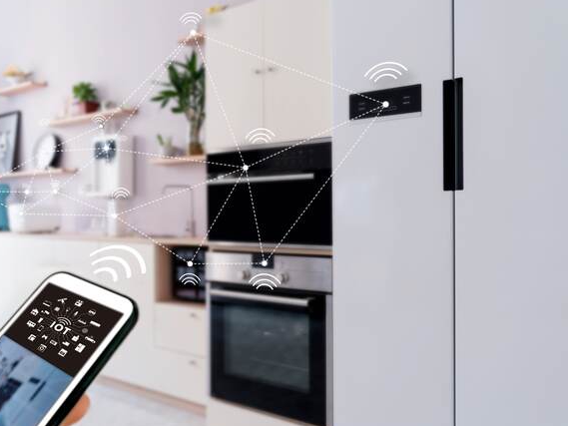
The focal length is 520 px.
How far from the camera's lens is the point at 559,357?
4.15ft

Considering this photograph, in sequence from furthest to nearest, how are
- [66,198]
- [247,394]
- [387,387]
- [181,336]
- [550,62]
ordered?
[66,198] → [181,336] → [247,394] → [387,387] → [550,62]

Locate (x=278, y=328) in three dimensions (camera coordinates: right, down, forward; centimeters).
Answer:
(-2, 43, 194)

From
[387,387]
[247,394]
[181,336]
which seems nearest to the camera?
[387,387]

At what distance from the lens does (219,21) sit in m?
2.19

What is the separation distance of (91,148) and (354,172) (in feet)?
8.47

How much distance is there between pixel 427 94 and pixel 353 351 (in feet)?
2.59

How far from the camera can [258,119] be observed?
2036mm

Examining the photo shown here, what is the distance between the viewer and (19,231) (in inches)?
139

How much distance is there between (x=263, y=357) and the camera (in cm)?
198

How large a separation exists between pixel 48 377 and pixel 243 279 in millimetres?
1397

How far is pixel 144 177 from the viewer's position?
10.7 feet

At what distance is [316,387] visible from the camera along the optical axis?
1798mm

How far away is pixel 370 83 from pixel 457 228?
50 centimetres

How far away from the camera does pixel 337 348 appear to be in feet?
5.32

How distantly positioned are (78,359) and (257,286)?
1.37 metres

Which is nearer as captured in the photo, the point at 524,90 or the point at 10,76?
the point at 524,90

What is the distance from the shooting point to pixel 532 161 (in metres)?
1.30

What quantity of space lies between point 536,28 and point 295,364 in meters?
1.30

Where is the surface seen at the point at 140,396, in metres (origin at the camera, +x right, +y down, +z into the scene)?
(-0.78, 0.99, 2.78)

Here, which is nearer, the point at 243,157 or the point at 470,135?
the point at 470,135

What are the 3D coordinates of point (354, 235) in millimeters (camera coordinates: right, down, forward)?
(216, 70, 1582)

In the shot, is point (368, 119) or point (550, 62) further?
point (368, 119)
